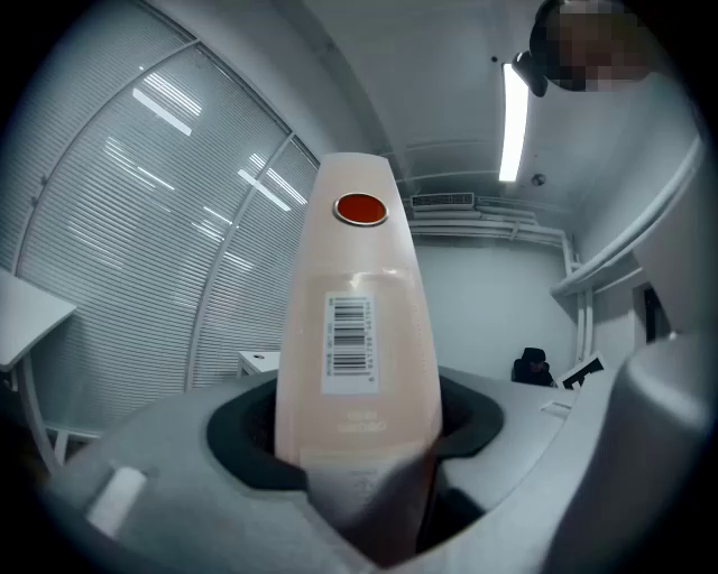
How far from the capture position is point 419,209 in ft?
7.895

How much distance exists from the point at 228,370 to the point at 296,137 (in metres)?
1.889

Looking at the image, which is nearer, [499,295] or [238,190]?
[238,190]

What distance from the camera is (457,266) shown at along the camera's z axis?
101.55 inches

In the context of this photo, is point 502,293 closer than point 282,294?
No

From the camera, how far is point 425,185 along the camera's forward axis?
2529mm

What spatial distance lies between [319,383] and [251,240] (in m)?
1.229

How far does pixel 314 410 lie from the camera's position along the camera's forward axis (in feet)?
0.209

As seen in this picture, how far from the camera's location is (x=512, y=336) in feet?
6.289

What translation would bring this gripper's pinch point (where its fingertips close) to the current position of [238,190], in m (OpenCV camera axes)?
(-0.782, -0.672, 0.760)

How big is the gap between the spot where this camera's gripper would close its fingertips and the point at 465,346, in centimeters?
272.0

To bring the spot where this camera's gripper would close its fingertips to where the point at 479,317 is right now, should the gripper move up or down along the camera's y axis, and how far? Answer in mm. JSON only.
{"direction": "down", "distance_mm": 430}

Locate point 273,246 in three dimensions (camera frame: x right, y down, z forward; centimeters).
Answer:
(-63.2, -29.4, 115.9)

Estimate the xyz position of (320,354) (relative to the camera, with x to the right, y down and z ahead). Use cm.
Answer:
(-1.8, 3.2, 7.5)

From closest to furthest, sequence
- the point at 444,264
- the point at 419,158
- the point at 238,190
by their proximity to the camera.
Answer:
the point at 238,190 < the point at 419,158 < the point at 444,264

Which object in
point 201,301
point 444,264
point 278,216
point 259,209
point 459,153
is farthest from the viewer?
point 444,264

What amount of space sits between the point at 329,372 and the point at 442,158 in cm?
285.7

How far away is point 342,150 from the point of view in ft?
5.234

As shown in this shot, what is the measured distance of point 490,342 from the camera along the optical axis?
203.5cm

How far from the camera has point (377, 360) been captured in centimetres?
7.4

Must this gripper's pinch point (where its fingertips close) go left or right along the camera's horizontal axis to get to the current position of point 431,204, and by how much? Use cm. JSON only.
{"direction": "right", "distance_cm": 106.1}

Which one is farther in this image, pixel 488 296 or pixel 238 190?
pixel 488 296

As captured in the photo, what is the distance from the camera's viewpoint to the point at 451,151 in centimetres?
175.7

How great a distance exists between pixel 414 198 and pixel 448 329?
2031 mm

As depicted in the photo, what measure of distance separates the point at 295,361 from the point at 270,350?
4.543ft

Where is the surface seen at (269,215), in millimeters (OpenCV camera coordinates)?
(-645, -510, 1098)

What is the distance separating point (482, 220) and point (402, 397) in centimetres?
284.7
